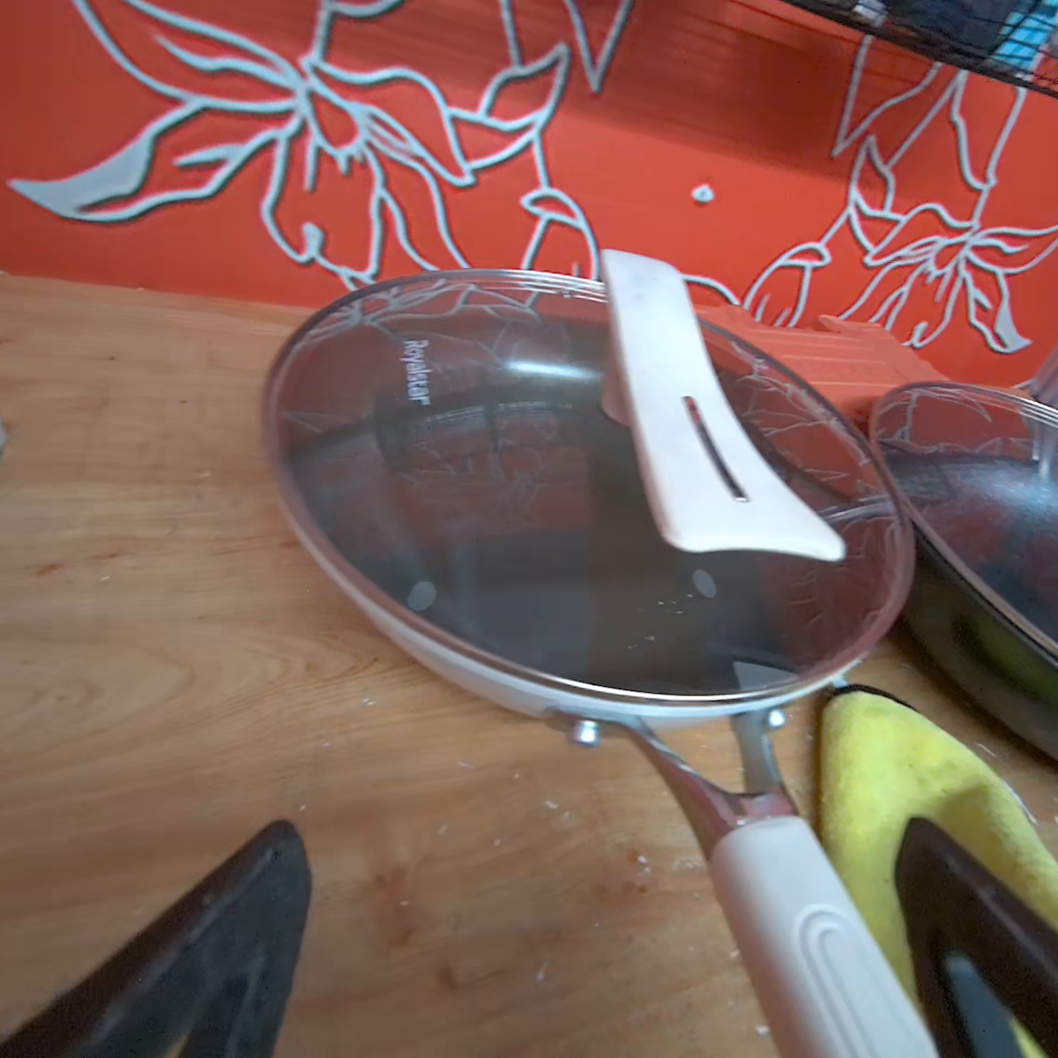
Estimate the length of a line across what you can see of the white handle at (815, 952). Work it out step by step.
Real span: about 3.0 cm
Edge pixels: (753, 984), (865, 927)
Apparent span = sqrt((865 - 753)^2 + (984 - 927)^2) = 126 px
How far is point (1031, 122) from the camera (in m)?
0.580
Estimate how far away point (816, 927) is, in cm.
13.9
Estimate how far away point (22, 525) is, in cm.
27.9
